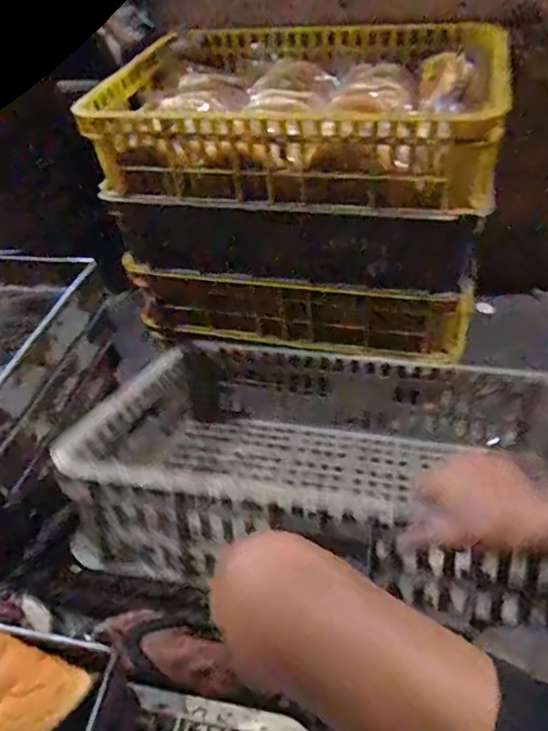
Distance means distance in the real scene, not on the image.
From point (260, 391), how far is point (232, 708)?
1.644 ft

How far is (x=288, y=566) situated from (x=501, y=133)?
593 mm

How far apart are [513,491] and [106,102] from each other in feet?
2.684

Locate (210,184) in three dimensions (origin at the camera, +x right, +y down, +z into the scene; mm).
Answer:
(-94, -267, 823)

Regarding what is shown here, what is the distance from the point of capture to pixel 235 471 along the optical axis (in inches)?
31.45

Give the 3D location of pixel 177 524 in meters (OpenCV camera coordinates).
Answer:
(-0.099, 0.165, 0.575)

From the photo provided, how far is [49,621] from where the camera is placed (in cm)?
80.4

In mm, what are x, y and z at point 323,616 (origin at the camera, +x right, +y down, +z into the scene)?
(32, 165, 364)

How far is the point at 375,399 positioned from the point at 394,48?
634 millimetres

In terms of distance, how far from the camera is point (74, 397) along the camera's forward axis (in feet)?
2.657

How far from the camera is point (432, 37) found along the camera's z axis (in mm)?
978

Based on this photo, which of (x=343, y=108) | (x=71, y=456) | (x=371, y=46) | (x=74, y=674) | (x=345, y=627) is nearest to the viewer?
(x=345, y=627)

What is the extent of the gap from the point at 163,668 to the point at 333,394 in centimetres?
45.9

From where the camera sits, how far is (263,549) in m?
0.380

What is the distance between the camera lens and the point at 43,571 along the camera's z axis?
817 mm

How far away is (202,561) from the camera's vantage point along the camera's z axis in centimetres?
58.4

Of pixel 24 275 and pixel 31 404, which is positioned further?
pixel 24 275

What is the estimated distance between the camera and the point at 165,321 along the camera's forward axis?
1.028 meters

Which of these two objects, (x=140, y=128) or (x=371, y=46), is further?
(x=371, y=46)

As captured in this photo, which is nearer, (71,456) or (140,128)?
(71,456)

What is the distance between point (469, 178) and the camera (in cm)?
71.6

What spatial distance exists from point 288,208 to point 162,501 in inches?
17.96

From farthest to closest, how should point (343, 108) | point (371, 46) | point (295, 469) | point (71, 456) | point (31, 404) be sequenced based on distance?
point (371, 46)
point (343, 108)
point (295, 469)
point (31, 404)
point (71, 456)
